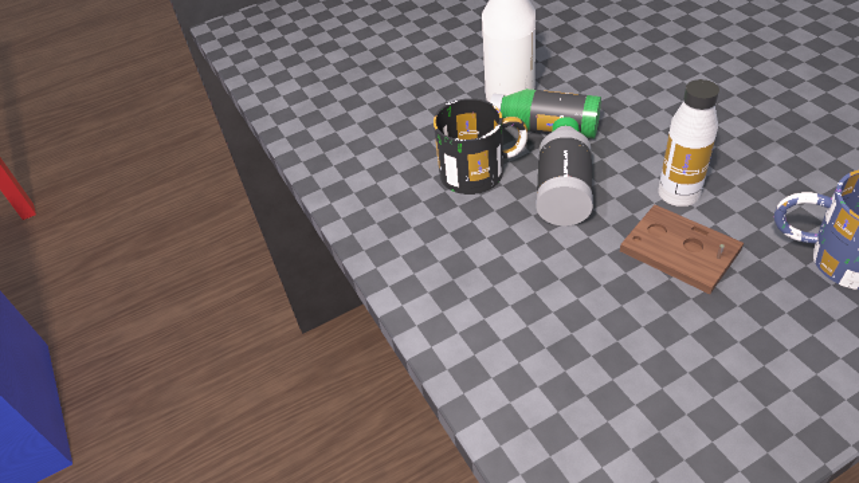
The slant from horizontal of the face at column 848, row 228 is 89°.
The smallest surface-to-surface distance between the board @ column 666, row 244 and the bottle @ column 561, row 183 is 1.7 inches.
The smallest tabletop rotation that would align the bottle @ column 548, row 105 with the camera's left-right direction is 18°.
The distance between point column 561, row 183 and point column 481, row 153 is 3.7 inches.
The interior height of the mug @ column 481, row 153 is 2.9 inches.
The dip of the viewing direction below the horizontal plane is 47°.
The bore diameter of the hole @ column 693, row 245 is 0.8 inches.
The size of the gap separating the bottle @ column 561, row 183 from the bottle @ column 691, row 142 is 2.8 inches.
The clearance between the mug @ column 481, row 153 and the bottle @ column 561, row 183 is 0.6 inches.
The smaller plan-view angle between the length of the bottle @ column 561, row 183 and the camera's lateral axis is 82°.
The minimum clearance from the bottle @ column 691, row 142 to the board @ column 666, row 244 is 0.8 inches.
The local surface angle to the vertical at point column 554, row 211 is 0°.
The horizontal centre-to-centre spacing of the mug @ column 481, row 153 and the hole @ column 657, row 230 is 8.6 inches.
